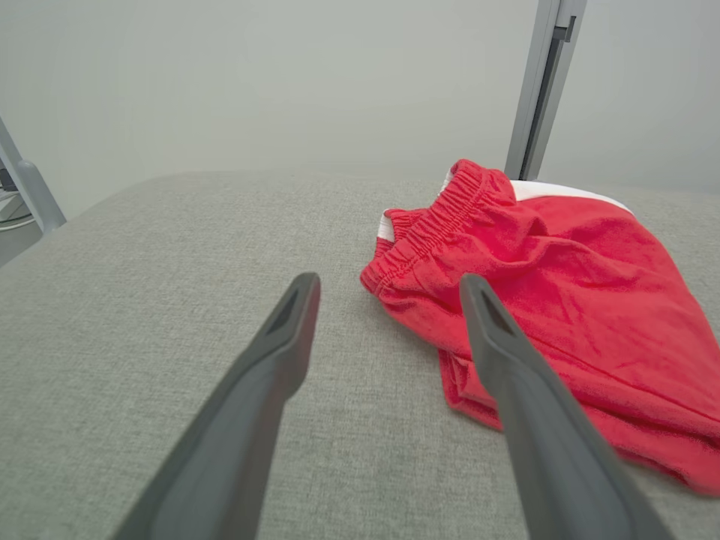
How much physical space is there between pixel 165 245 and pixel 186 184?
14.1cm

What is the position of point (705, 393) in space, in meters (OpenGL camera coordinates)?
(0.144, -0.052, -0.136)

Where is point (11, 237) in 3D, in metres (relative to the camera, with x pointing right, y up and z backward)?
(-1.040, 0.098, -1.169)

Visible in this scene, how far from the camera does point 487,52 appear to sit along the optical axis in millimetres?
545

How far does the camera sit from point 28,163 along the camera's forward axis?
0.85 m

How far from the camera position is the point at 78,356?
22.0 centimetres

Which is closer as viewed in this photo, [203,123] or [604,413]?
[604,413]

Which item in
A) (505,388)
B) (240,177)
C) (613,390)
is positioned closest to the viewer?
(505,388)

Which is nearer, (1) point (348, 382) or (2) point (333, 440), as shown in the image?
(2) point (333, 440)

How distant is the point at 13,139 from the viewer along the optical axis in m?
0.82

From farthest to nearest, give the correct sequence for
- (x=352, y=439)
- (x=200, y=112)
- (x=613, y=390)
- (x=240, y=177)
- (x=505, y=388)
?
(x=200, y=112) > (x=240, y=177) > (x=352, y=439) > (x=613, y=390) > (x=505, y=388)

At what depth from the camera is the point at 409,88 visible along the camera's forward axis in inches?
23.53

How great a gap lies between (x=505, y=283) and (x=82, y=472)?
0.21m

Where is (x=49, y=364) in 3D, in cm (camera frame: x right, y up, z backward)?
(-17.2, -5.2, -21.9)

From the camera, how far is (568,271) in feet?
0.59

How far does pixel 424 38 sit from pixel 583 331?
0.55 meters

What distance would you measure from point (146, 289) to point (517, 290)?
23.6cm

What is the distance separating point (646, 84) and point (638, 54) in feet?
0.17

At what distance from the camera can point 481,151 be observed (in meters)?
0.64

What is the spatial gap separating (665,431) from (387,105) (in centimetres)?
60.6

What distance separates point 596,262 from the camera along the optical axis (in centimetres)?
17.6

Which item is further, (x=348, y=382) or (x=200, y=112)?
(x=200, y=112)

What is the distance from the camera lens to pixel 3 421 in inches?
7.55
